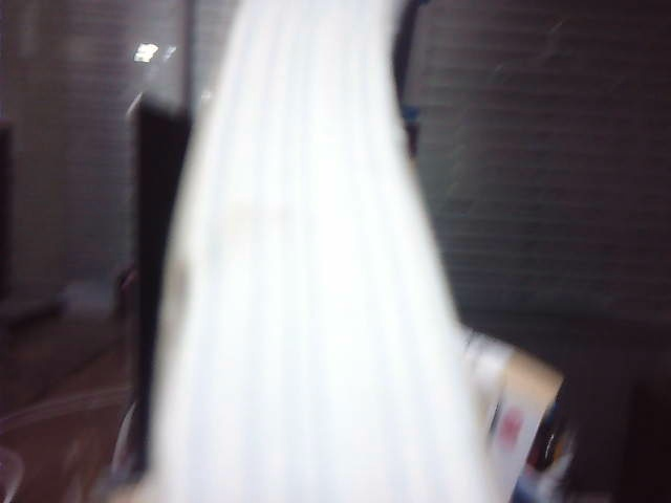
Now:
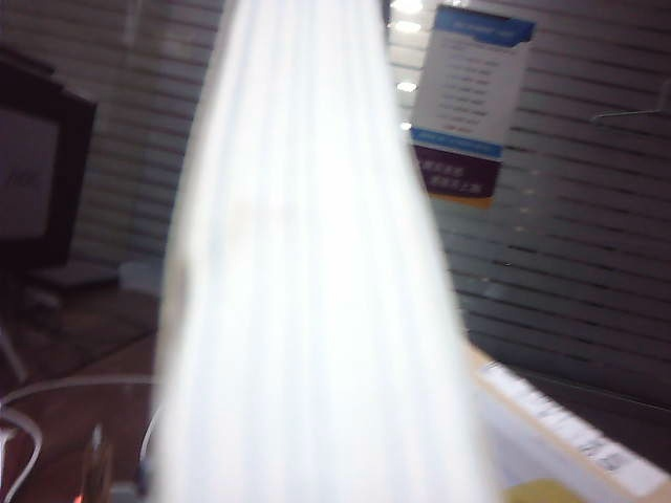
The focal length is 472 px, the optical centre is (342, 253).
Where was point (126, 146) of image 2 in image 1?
[45, 167]
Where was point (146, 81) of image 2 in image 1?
[54, 98]
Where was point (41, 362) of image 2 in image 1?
[5, 392]
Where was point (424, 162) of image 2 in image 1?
hidden
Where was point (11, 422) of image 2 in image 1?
out of view
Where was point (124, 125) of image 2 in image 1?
[39, 146]
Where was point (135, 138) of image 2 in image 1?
[54, 158]
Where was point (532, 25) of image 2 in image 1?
out of view
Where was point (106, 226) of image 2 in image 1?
[40, 252]
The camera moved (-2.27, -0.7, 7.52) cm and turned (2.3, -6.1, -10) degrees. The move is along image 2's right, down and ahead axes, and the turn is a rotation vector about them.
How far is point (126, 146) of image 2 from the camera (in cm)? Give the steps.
In image 1: (45, 167)
Lens distortion: small
With the camera's turn undone = (45, 167) rotated by (-2.3, 6.1, 10) degrees = (129, 148)
Disparity in x = 129 - 126 = 3 px, too small to triangulate
Depth ≈ 161.6 cm
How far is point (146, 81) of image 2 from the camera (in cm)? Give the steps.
In image 1: (54, 98)
Lens distortion: small
With the camera's turn undone = (54, 98) rotated by (-2.3, 6.1, 10) degrees = (149, 86)
Disparity in y = 86 - 81 = 5 px, too small to triangulate
Depth ≈ 156.4 cm
